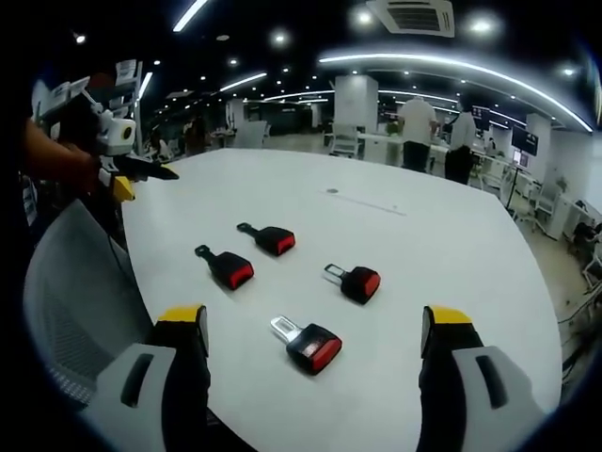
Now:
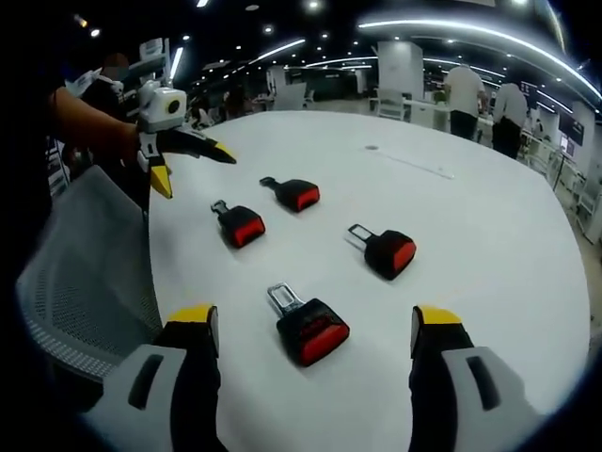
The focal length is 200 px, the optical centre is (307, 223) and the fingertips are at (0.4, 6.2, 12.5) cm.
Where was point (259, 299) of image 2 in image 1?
[264, 332]
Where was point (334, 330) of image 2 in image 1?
[331, 344]
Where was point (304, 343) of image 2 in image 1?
[311, 358]
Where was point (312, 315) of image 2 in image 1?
[313, 336]
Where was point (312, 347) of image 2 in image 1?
[318, 360]
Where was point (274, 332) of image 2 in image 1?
[284, 355]
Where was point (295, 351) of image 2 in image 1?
[304, 365]
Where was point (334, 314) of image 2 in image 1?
[329, 332]
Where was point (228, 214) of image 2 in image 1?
[217, 260]
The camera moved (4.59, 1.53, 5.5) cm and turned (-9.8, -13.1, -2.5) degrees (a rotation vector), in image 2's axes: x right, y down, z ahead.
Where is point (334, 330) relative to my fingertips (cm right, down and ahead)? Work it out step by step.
Same point in image 1: (331, 344)
Lens distortion: large, but it has little effect on this depth
Without the rotation = (331, 344) rotated by (9.8, 13.1, 2.5) degrees = (371, 308)
Disparity in x = 371 - 334 = 37 px
Pixels from centre = 371 - 307 = 64 px
Depth = (focal length · move right - pixels from centre · move ahead) / disparity = (200 · 4.59 - 64 · 5.5) / 37 = (918 - 352) / 37 = 566 / 37 = 15.3 cm
Right of the camera ≈ 2.3 cm
Down from the camera ≈ 9.2 cm
From the fingertips = (right, down, depth) - fingertips = (2.3, 9.2, 15.3) - (0.4, 6.2, 12.5) = (1.9, 3.0, 2.8) cm
If I closed now, would that point be between the fingertips? no
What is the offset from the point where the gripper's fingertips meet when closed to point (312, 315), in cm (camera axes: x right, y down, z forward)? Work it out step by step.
Same point in image 1: (313, 336)
Lens distortion: large, but it has little effect on this depth
Without the rotation = (313, 336) rotated by (9.8, 13.1, 2.5) degrees = (354, 298)
Disparity in x = 354 - 312 = 42 px
Pixels from centre = 354 - 307 = 47 px
Depth = (focal length · move right - pixels from centre · move ahead) / disparity = (200 · 4.59 - 47 · 5.5) / 42 = (918 - 258.5) / 42 = 659.5 / 42 = 15.7 cm
Right of the camera ≈ 0.5 cm
Down from the camera ≈ 7.8 cm
From the fingertips = (right, down, depth) - fingertips = (0.5, 7.8, 15.7) - (0.4, 6.2, 12.5) = (0.1, 1.6, 3.2) cm
If I closed now, would that point be between the fingertips? no
